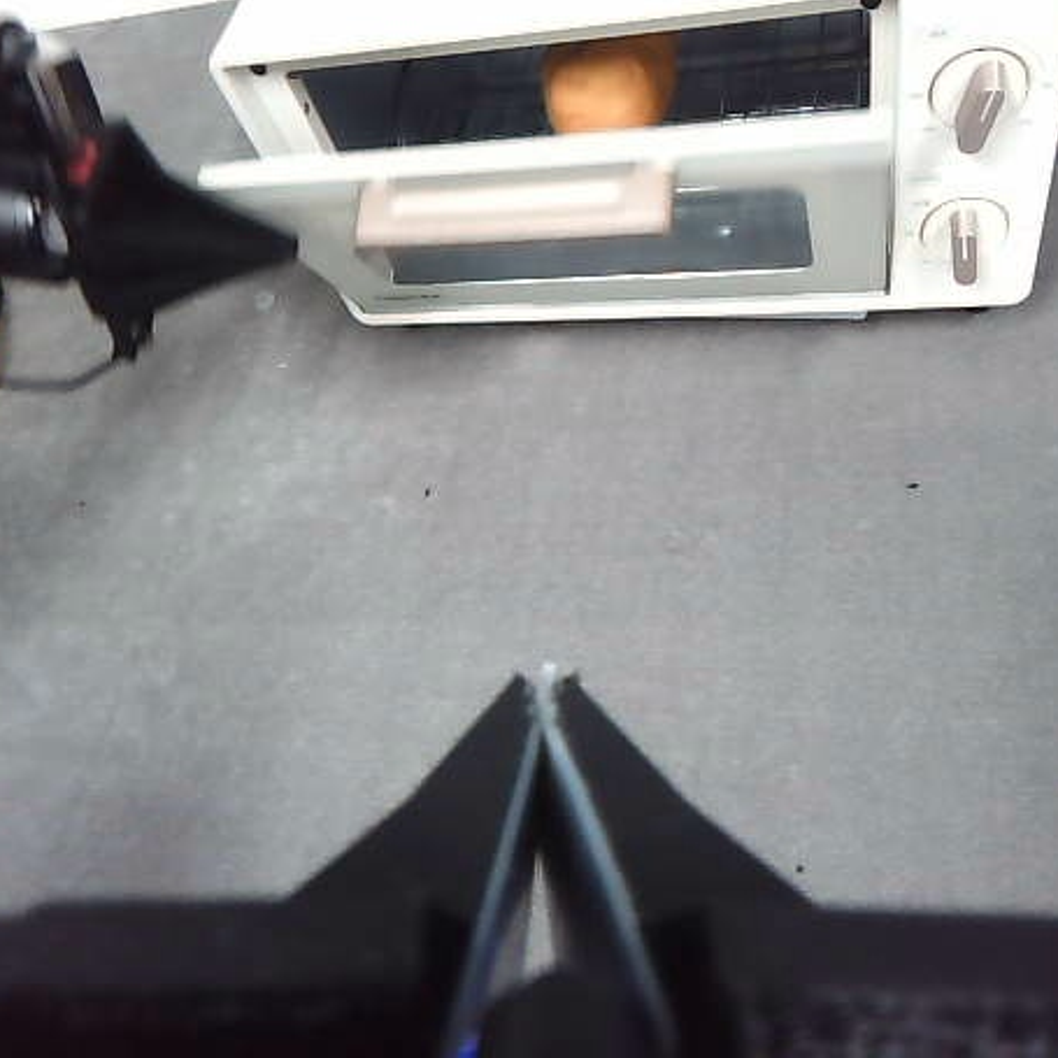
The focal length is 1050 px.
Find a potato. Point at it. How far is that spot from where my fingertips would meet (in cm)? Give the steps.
Where the fingertips would meet: pixel (550, 698), depth ≈ 13.4 cm
Potato: pixel (608, 82), depth ≈ 47.1 cm
Forward = object depth - fingertip depth = 47.1 - 13.4 = 33.7 cm
Right of the fingertips ≈ 2.5 cm
Down from the fingertips ≈ -21.1 cm
Straight-line distance = √(forward² + right² + down²) = √(33.7² + 2.5² + (-21.1)²) = 39.8 cm
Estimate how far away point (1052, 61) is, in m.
0.403
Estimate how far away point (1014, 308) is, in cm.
54.7
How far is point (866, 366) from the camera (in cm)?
54.9
